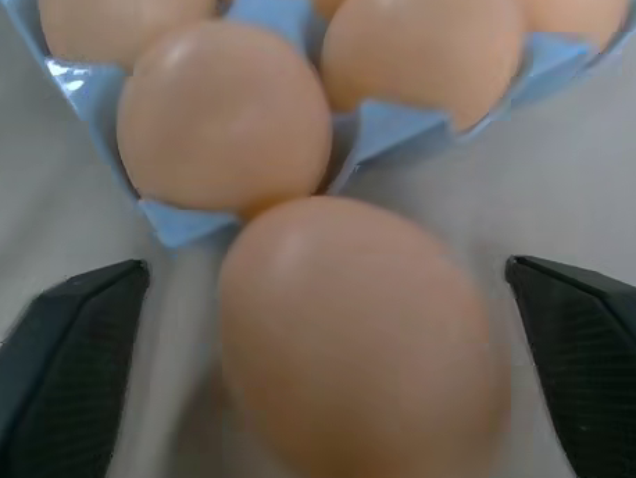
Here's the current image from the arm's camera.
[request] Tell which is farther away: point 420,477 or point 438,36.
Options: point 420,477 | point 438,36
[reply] point 438,36
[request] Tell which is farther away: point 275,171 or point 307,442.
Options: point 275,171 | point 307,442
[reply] point 275,171
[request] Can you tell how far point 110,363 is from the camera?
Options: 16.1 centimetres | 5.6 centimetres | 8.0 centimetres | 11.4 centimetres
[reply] 8.0 centimetres
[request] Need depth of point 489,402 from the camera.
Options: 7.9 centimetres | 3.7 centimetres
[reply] 7.9 centimetres
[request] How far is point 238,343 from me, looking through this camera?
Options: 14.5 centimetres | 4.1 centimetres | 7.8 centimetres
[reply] 7.8 centimetres
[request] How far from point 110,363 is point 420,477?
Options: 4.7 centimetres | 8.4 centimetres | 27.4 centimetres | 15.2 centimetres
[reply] 4.7 centimetres
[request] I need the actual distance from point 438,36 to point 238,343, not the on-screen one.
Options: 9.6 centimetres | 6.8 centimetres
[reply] 6.8 centimetres
